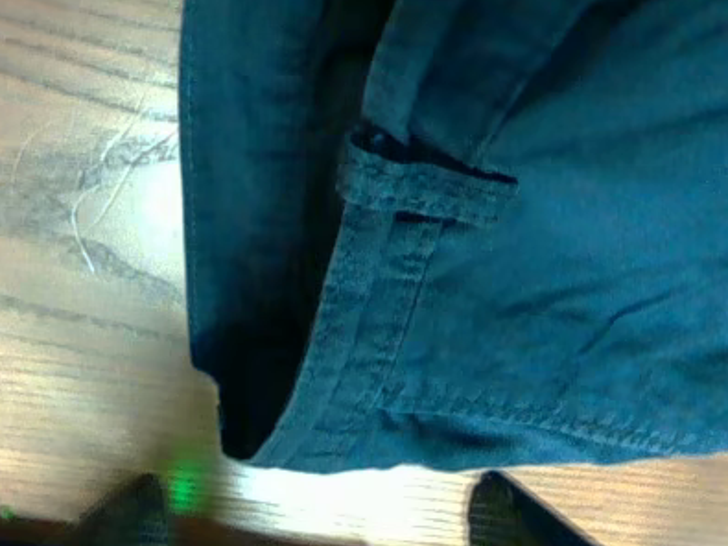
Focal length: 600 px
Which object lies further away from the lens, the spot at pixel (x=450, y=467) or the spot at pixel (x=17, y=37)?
the spot at pixel (x=450, y=467)

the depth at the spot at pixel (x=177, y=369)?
8.9 inches

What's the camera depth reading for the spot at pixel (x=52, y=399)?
8.9 inches

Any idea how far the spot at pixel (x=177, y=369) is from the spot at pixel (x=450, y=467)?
4.7 inches

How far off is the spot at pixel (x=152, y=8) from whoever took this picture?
6.5 inches

